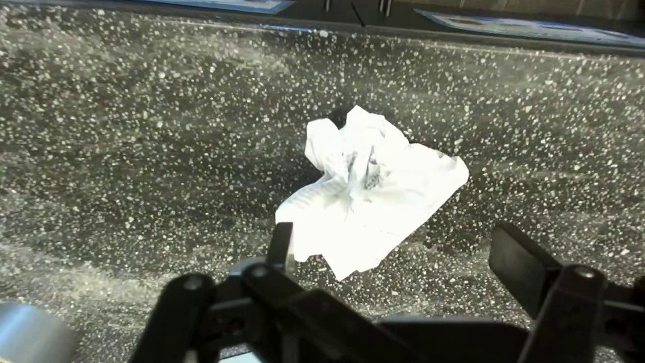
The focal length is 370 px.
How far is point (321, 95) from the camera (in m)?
0.226
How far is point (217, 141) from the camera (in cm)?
24.3
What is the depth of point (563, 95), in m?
0.221
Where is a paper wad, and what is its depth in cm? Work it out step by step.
Position in the image: (373, 201)
Opposite edges: (327, 264), (399, 130)
Size in pixels = √((399 − 327)² + (264 − 130)²) = 152 px
Physical size ≈ 9.5 cm
Depth = focal length × physical size / size in pixels = 370 × 9.5 / 152 = 23.1 cm
